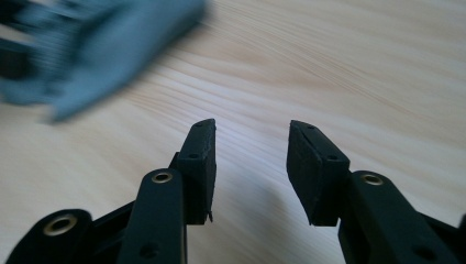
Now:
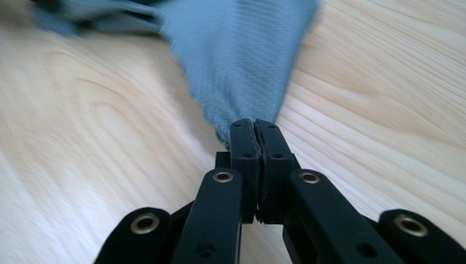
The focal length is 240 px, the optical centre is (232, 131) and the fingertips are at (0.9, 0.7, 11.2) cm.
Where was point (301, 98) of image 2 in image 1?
[192, 74]
